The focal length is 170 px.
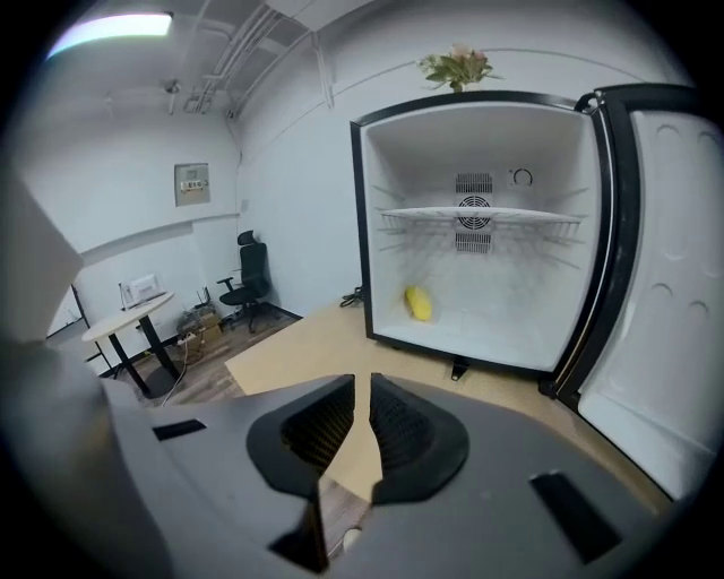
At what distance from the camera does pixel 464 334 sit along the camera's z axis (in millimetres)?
340

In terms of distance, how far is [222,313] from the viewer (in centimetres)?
201.5

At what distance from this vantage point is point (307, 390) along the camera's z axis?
0.249 ft

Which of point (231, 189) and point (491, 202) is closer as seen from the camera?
point (491, 202)

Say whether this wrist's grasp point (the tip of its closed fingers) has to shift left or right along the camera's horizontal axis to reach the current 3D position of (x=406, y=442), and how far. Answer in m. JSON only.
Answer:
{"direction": "right", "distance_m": 0.029}

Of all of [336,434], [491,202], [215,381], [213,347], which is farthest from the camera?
[213,347]

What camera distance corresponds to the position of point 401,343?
35.9 centimetres

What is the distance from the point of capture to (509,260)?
1.124 feet

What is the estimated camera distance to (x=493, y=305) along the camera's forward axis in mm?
390

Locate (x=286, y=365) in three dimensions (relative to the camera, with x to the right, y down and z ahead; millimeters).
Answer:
(-174, 177, 355)

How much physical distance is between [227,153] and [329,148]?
1.942 meters

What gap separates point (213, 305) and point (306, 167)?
2.117 meters

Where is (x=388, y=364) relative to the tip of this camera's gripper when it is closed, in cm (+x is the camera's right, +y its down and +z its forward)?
(6.2, 10.8, 23.7)

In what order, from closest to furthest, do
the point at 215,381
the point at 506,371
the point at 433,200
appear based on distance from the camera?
the point at 506,371
the point at 433,200
the point at 215,381

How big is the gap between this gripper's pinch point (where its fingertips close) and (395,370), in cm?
25.9

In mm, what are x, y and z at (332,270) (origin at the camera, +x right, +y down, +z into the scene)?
(-263, -158, 1447)

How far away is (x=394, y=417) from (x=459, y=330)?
1.129ft

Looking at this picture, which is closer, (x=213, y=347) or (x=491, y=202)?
(x=491, y=202)

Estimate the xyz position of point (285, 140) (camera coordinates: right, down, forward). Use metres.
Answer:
(-0.750, -1.449, 1.269)

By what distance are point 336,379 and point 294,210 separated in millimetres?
1716

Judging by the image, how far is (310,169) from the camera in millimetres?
1226

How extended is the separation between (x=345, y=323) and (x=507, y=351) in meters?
0.421

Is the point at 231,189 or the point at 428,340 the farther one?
the point at 231,189

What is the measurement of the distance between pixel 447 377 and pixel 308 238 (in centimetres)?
150.5

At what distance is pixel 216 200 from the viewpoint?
1730 mm

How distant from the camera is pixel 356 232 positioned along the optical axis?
1.189m

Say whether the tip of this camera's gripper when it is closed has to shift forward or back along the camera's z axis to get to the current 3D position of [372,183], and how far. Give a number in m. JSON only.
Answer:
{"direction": "forward", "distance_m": 0.177}
